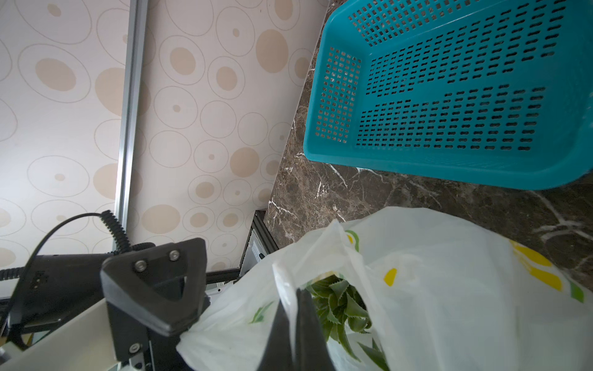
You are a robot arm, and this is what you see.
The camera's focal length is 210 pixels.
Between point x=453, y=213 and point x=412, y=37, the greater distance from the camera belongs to point x=412, y=37.
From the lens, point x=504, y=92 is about 25.9 cm away.
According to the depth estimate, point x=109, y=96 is 49.2 cm from the camera.
